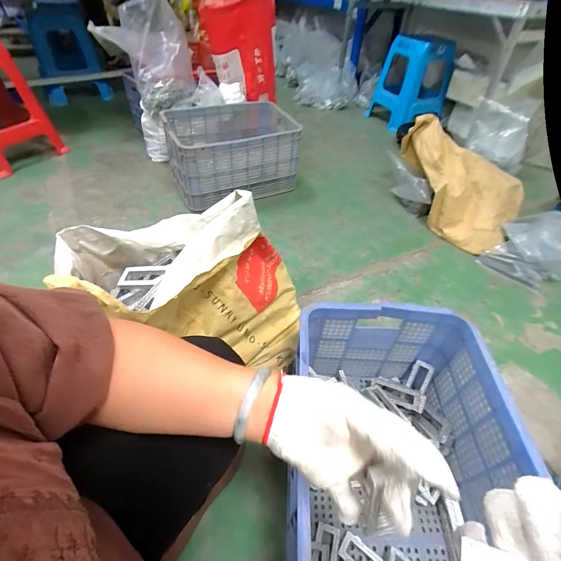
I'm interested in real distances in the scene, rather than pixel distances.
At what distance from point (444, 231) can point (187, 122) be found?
1157 mm

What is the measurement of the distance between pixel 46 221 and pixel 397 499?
4.455 ft

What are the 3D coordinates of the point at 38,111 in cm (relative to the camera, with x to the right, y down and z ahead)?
(-110.6, -77.1, 141.8)

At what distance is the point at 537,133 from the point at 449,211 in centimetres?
109.3

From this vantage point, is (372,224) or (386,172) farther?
(386,172)

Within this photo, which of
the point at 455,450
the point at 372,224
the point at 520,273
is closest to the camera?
the point at 455,450

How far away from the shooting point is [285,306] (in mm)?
740

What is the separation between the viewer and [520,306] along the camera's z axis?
1.018 metres

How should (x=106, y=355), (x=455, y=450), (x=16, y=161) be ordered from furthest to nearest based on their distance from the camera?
(x=16, y=161) > (x=455, y=450) > (x=106, y=355)

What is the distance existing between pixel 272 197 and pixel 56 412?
1280 millimetres

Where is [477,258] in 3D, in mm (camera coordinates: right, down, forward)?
(749, -84, 1180)

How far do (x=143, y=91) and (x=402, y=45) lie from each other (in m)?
1.637

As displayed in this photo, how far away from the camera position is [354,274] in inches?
43.47

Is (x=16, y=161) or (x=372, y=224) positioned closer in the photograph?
(x=372, y=224)

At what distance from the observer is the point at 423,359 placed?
732 millimetres

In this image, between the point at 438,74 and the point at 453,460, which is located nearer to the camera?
the point at 453,460

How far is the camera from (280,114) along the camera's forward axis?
59.39 inches

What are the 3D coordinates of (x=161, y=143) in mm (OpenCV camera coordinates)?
(-583, -670, 1524)

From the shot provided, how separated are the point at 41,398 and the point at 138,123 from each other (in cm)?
185.7

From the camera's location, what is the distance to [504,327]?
3.132 ft

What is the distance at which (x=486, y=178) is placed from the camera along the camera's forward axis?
4.148 ft

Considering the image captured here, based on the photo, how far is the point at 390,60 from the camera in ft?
7.268

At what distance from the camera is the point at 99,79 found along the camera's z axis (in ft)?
6.149
